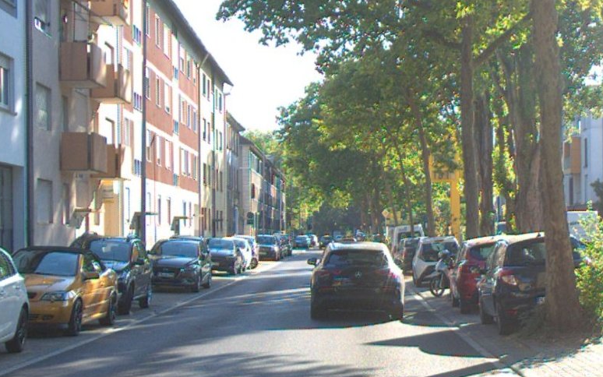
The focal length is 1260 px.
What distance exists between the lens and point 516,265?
19.7 m

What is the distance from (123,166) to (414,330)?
1005 inches

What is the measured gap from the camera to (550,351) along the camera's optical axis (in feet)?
53.1

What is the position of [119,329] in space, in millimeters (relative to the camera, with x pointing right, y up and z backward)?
(-3298, -2446, -23054)

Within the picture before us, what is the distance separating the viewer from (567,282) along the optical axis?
17935 millimetres

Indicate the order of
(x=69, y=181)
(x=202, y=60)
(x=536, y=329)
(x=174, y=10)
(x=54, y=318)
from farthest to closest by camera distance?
(x=202, y=60) > (x=174, y=10) > (x=69, y=181) > (x=54, y=318) > (x=536, y=329)

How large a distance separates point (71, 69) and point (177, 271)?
297 inches

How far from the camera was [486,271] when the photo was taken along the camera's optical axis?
22.0 metres

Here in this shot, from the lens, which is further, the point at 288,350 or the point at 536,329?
the point at 536,329

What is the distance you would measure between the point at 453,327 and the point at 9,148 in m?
16.2

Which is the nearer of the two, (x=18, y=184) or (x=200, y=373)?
(x=200, y=373)

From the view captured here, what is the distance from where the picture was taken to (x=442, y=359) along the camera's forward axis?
1586 cm

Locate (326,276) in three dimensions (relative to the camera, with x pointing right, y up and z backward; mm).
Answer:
(466, -1556, -23104)

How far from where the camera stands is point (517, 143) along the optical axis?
4804 centimetres

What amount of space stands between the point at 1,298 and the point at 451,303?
1463 centimetres

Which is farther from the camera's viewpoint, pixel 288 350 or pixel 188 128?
pixel 188 128

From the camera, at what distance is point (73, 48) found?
131 feet

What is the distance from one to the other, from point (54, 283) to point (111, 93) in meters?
24.6

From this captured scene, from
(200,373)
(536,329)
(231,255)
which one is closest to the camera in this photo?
(200,373)

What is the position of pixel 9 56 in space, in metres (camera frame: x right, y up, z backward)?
(-7.77, 3.35, -34.24)

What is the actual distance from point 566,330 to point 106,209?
3496 centimetres

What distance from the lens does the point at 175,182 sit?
6780 centimetres

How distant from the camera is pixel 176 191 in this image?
67.7 meters
